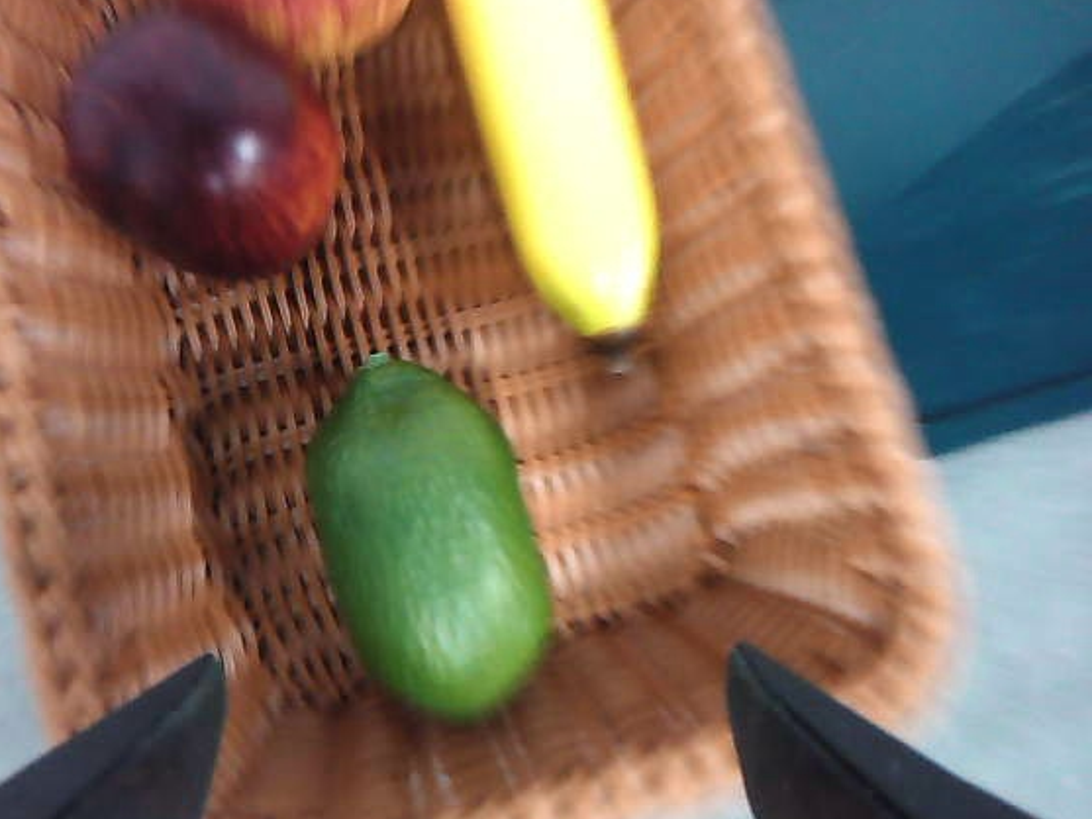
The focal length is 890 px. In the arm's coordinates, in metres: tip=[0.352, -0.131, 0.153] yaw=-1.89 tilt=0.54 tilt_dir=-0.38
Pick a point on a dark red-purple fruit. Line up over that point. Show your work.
Dark red-purple fruit: at (204, 151)
Going straight down, the gripper lands at: (472, 657)
Error right in the picture ≈ -0.059 m
Error up in the picture ≈ 0.110 m
Picture right, in the arm's axes = (cos(yaw), sin(yaw)) = (cos(-1.89), sin(-1.89)) = (-0.314, -0.949)
Picture up, in the arm's axes = (-sin(yaw), cos(yaw)) = (0.949, -0.314)
Move = error right × picture right + error up × picture up = -0.059 × (-0.314, -0.949) + 0.110 × (0.949, -0.314) = (0.123, 0.021) m
New position = tip + move = (0.352, -0.131) + (0.123, 0.021) = (0.475, -0.110) m
Distance to move = √(0.123² + 0.021²) = 0.125 m
Lined up already (within 0.02 m)? 0.125 ≥ 0.02, so no
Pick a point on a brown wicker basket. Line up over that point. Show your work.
Brown wicker basket: at (728, 490)
Going straight down, the gripper lands at: (472, 657)
Error right in the picture ≈ 0.070 m
Error up in the picture ≈ 0.043 m
Picture right, in the arm's axes = (cos(yaw), sin(yaw)) = (cos(-1.89), sin(-1.89)) = (-0.314, -0.949)
Picture up, in the arm's axes = (-sin(yaw), cos(yaw)) = (0.949, -0.314)
Move = error right × picture right + error up × picture up = 0.070 × (-0.314, -0.949) + 0.043 × (0.949, -0.314) = (0.019, -0.080) m
New position = tip + move = (0.352, -0.131) + (0.019, -0.080) = (0.371, -0.211) m
Distance to move = √(0.019² + (-0.080)²) = 0.082 m
Lined up already (within 0.02 m)? 0.082 ≥ 0.02, so no
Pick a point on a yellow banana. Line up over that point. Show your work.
Yellow banana: at (540, 57)
Going straight down, the gripper lands at: (472, 657)
Error right in the picture ≈ 0.018 m
Error up in the picture ≈ 0.146 m
Picture right, in the arm's axes = (cos(yaw), sin(yaw)) = (cos(-1.89), sin(-1.89)) = (-0.314, -0.949)
Picture up, in the arm's axes = (-sin(yaw), cos(yaw)) = (0.949, -0.314)
Move = error right × picture right + error up × picture up = 0.018 × (-0.314, -0.949) + 0.146 × (0.949, -0.314) = (0.133, -0.063) m
New position = tip + move = (0.352, -0.131) + (0.133, -0.063) = (0.485, -0.194) m
Distance to move = √(0.133² + (-0.063)²) = 0.147 m
Lined up already (within 0.02 m)? 0.147 ≥ 0.02, so no
